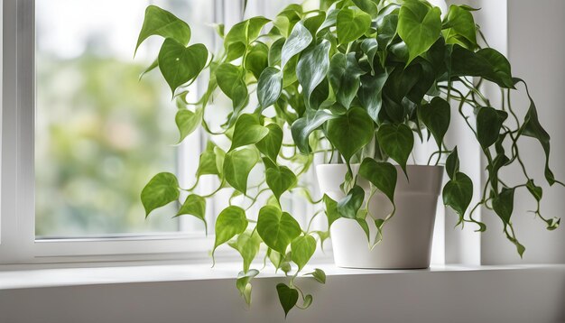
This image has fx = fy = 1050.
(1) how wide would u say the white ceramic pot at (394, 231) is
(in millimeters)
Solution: It's about 152 millimeters across.
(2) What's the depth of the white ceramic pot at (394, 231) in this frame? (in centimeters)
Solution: The white ceramic pot at (394, 231) sits about 144.8 centimeters away.
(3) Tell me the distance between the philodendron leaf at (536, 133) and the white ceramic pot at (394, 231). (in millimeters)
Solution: About 232 millimeters, straight-line.
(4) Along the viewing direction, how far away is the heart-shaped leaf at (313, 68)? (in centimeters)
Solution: Looks like 128.5 centimeters.
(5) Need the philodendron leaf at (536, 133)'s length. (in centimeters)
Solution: Probably 14.5 centimeters.
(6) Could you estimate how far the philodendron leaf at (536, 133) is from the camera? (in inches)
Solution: It's about 54.5 inches away.
